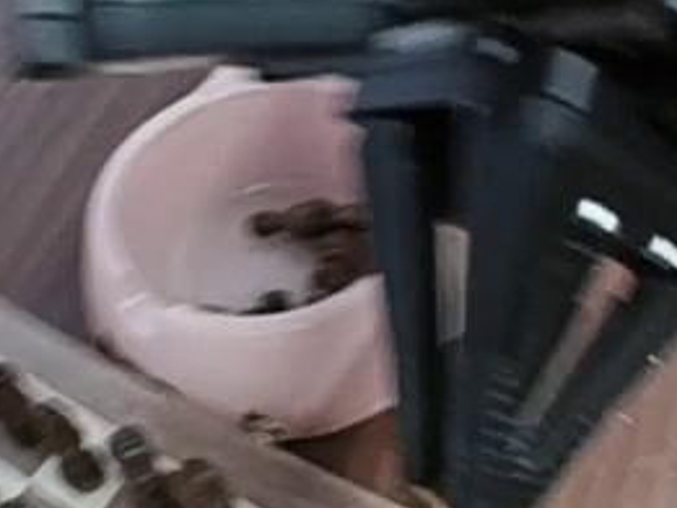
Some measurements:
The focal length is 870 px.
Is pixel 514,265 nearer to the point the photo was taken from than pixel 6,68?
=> Yep.
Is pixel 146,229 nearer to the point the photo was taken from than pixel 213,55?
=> Nope.
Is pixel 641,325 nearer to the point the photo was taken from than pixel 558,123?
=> Nope.
